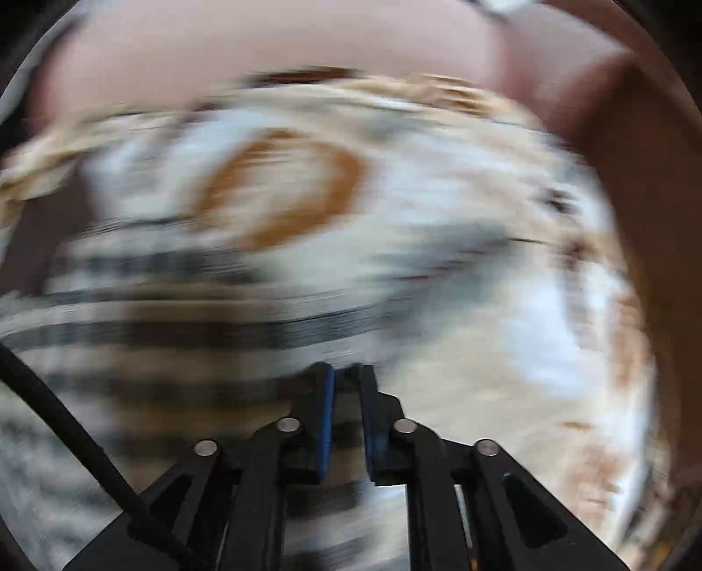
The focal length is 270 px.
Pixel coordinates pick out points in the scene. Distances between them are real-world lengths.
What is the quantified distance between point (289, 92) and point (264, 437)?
0.295 metres

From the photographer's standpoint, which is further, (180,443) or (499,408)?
(499,408)

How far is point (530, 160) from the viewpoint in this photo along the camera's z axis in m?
0.236

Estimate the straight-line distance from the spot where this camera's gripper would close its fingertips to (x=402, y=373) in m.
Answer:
0.032

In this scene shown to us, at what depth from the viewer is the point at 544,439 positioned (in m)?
0.129

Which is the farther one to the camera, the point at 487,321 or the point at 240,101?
the point at 240,101

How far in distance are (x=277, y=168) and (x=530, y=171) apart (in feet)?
0.890

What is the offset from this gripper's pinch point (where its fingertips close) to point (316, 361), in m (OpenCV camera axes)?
(-0.017, -0.006, 0.007)

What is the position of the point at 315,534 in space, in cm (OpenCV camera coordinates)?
(-1.6, 11.7, 9.8)

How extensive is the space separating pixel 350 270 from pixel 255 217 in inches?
2.78

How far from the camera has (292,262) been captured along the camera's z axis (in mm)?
155

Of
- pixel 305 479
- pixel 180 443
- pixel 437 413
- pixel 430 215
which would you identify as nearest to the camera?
pixel 305 479

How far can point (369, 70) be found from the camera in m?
0.239

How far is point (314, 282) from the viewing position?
15.3 cm

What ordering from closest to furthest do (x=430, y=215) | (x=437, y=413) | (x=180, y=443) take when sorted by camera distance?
(x=180, y=443) < (x=437, y=413) < (x=430, y=215)

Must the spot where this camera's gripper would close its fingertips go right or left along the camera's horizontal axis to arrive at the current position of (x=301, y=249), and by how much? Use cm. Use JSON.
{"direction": "left", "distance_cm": 2.8}

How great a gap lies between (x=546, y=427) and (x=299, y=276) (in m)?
0.191

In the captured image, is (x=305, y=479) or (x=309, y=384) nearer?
(x=305, y=479)

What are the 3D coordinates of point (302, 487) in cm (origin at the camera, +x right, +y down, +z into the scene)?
(-2.1, 9.0, 10.8)

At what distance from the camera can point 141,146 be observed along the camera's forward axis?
179 mm

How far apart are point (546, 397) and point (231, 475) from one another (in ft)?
0.615

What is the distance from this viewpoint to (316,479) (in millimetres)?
67

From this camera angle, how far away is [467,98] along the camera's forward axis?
0.244 metres

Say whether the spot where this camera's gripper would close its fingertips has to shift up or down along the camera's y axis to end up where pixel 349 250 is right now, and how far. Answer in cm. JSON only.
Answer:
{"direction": "up", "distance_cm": 6.8}

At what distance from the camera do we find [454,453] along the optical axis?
2.75 inches

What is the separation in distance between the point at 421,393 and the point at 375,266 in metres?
0.079

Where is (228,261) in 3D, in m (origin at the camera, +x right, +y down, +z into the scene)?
(-0.068, -0.023, 0.145)
